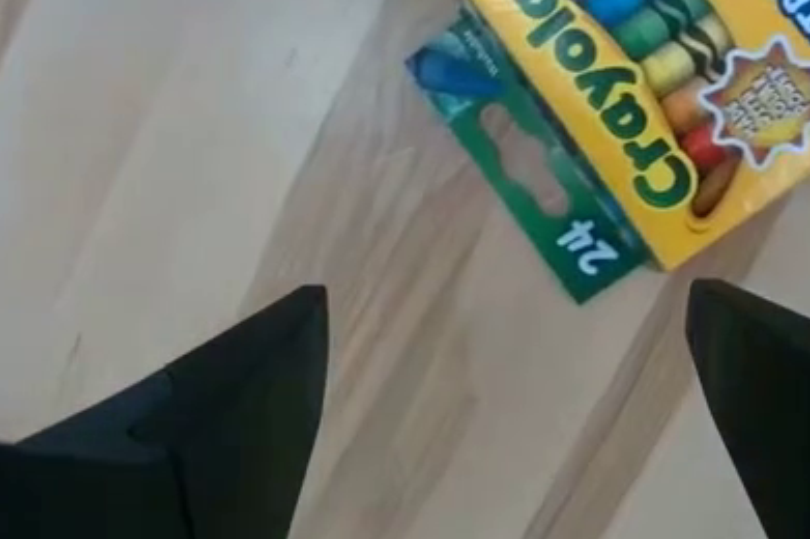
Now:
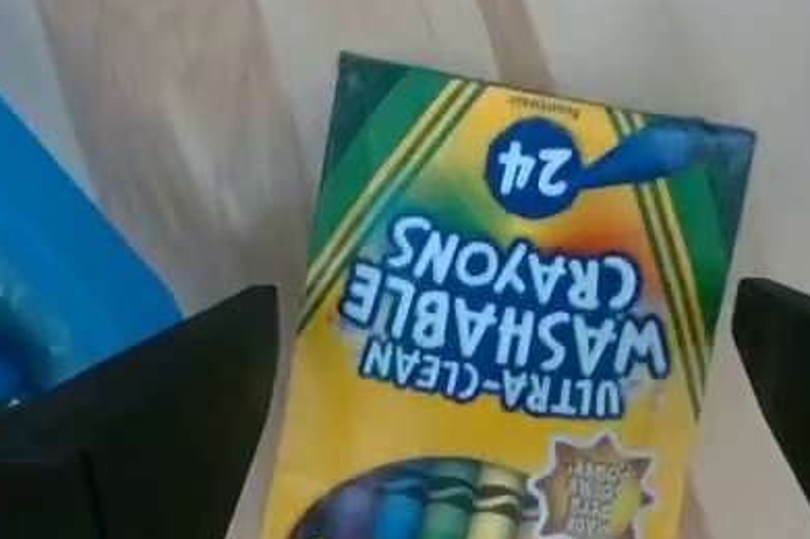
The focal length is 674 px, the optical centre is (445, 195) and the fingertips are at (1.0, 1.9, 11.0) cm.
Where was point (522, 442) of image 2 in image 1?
[755, 19]
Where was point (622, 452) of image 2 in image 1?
out of view
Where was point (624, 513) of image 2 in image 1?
[774, 135]
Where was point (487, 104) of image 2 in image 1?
out of view
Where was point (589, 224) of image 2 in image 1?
out of view
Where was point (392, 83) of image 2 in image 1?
out of view
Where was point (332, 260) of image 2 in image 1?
out of view
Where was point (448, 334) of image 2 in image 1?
out of view
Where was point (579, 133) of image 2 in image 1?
out of view
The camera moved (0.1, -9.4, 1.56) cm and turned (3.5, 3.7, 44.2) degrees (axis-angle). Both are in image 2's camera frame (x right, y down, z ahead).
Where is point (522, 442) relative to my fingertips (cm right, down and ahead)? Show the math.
In image 1: (755, 19)
Lens distortion: small
Corrected for the turn = (755, 19) rotated by (-3.5, -3.7, -44.2) degrees = (517, -82)
Shift in y = -82 - 442 = -524 px
Pixels from centre = -82 - 195 = -277 px
Depth = (focal length * move down - pixels from centre * move ahead) / shift = (674 * (-9.4) - (-277) * 1.56) / (-524) = (-6335.6 - (-432.12)) / (-524) = -5903.48 / (-524) = 11.3 cm
Right of the camera = (x - centre x) * depth / focal length = (522 - 445) * 11.3 / 674 = 1.3 cm
Down from the camera = (y - centre y) * depth / focal length = (442 - 195) * 11.3 / 674 = 4.1 cm
Offset = (right, down, depth) - fingertips = (1.3, 4.1, 11.3) - (1.0, 1.9, 11.0) = (0.3, 2.2, 0.3) cm
Between the fingers? no
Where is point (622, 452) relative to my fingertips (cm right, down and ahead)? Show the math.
In image 1: out of view, so can't triangulate
Estimated depth ~ 11.2 cm
Right of the camera = (x - centre x) * depth / focal length = (622 - 445) * 11.2 / 674 = 2.9 cm
Down from the camera = (y - centre y) * depth / focal length = (452 - 195) * 11.2 / 674 = 4.3 cm
Offset = (right, down, depth) - fingertips = (2.9, 4.3, 11.2) - (1.0, 1.9, 11.0) = (1.9, 2.4, 0.2) cm
Between the fingers? no
